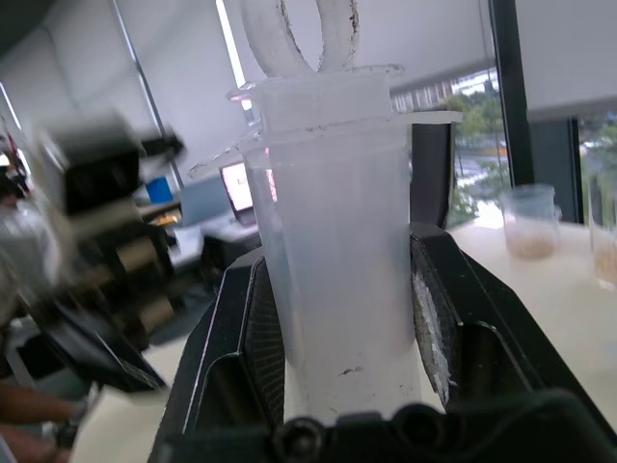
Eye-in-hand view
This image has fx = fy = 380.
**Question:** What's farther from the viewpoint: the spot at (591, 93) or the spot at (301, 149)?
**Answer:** The spot at (591, 93)

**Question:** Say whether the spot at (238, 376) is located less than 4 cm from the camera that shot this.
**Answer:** No

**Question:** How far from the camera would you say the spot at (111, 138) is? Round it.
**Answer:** 16 cm

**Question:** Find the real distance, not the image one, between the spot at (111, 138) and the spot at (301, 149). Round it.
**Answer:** 12 cm

